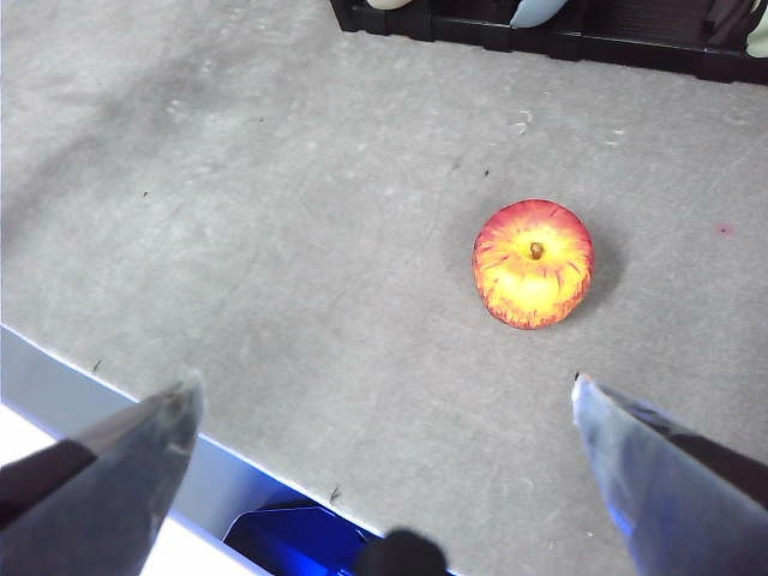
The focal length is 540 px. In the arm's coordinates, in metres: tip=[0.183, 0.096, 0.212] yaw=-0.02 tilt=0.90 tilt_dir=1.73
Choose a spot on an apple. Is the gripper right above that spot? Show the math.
Apple: pixel (534, 255)
Where the gripper would land: (466, 504)
Offset right in the image ~ 0.052 m
Offset up in the image ~ 0.121 m
Image right, in the arm's axes = (cos(yaw), sin(yaw)) = (cos(-0.02), sin(-0.02)) = (1.000, -0.020)
Image up, in the arm's axes = (-sin(yaw), cos(yaw)) = (0.020, 1.000)
Move = offset right * image right + offset up * image up = 0.052 * (1.000, -0.020) + 0.121 * (0.020, 1.000) = (0.054, 0.120) m
New position = tip + move = (0.183, 0.096) + (0.054, 0.120) = (0.237, 0.216) m
Length of the move = sqrt(0.054**2 + 0.120**2) = 0.132 m
Lined up (within 0.02 m)? 0.132 >= 0.02, so no
